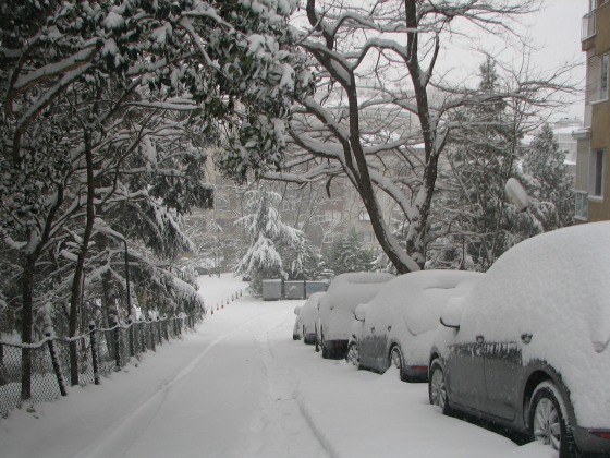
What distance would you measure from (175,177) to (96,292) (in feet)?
30.4

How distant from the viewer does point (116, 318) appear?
18.1 meters

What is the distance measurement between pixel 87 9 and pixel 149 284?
14.7 m

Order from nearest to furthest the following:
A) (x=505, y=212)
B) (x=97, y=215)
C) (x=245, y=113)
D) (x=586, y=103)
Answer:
(x=245, y=113) < (x=97, y=215) < (x=586, y=103) < (x=505, y=212)

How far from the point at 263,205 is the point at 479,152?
34.5 m

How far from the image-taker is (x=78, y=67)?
772 centimetres

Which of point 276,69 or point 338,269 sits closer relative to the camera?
point 276,69

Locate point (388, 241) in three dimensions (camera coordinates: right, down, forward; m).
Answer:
(2.19, 0.33, 18.09)

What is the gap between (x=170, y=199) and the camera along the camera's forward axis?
1514cm

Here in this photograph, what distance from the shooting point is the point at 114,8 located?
6.50 m

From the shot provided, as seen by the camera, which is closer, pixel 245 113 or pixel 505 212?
pixel 245 113

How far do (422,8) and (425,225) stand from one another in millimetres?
5756

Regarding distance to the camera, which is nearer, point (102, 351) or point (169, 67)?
point (169, 67)

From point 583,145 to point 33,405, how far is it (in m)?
20.5

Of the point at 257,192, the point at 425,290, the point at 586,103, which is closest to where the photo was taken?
the point at 425,290

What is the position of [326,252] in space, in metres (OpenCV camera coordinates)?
(2.04, 2.25, 66.11)

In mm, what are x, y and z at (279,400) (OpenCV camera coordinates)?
(-392, 2633, 10591)

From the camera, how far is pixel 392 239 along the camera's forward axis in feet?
60.2

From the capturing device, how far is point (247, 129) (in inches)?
280

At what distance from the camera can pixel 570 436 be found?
4940 mm

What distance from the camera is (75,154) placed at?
12.8 metres

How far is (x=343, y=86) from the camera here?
56.0 feet

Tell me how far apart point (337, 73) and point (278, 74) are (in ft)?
33.3
